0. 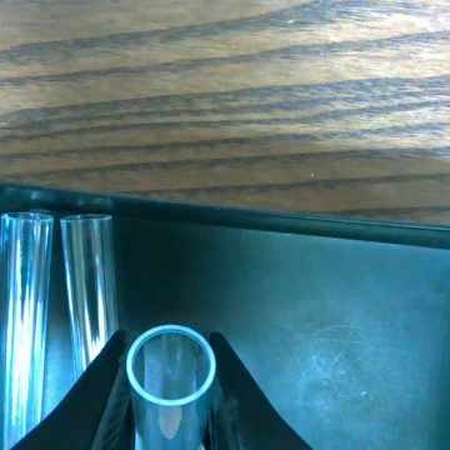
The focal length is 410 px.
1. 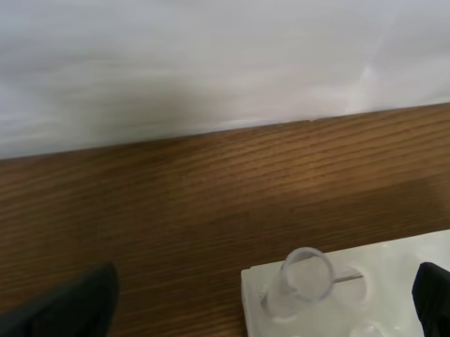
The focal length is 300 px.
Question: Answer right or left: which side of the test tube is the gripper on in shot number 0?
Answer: Right.

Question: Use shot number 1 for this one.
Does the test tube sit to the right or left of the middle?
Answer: Right.

